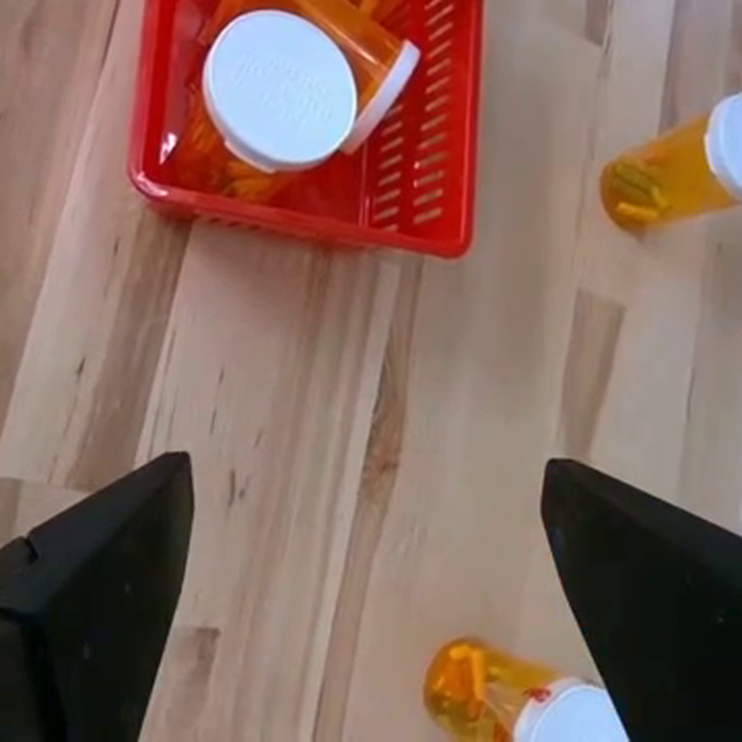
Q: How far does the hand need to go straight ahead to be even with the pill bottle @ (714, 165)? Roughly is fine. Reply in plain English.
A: Projected onto the approach axis, the distance from the fingertips to the pill bottle @ (714, 165) comes to 19 centimetres.
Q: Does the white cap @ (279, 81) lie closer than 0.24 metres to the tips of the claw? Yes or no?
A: yes
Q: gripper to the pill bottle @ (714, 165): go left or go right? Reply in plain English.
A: From the hand's current position, the pill bottle @ (714, 165) is to the right.
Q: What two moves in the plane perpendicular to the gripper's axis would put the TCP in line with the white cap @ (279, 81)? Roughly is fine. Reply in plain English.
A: The alignment correction needed for the white cap @ (279, 81) in the tool frame is 2 centimetres to the left and 7 centimetres up.
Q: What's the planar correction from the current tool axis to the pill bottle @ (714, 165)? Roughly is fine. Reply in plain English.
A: To center the pill bottle @ (714, 165) on the tool axis, the gripper moves 15 centimetres to the right and 4 centimetres up.
